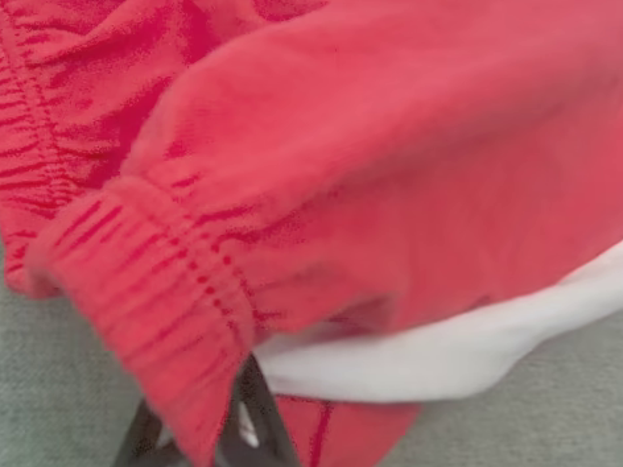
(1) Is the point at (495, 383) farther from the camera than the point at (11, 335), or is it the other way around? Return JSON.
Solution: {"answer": "point at (495, 383)"}
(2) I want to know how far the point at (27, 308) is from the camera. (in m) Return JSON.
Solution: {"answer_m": 0.125}
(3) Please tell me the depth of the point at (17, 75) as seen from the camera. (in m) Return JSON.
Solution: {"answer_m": 0.152}
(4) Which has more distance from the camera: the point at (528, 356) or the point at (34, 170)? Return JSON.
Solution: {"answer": "point at (528, 356)"}
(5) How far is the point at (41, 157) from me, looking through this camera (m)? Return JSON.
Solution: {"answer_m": 0.141}
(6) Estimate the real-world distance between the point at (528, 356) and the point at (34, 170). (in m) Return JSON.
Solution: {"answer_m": 0.142}
